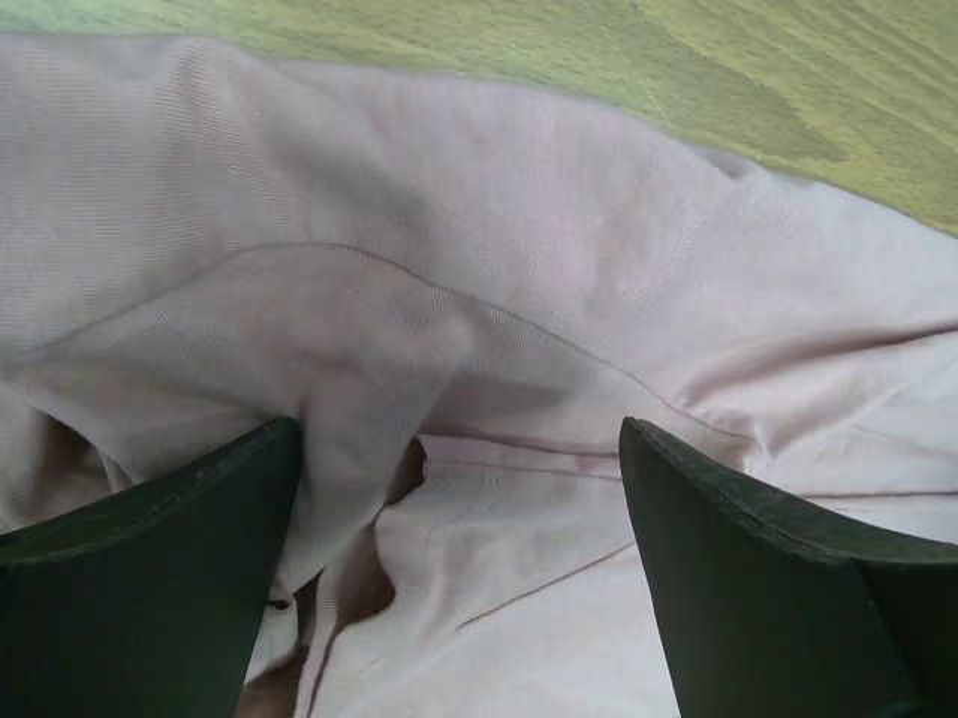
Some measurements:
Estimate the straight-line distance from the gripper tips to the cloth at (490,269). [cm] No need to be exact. 4
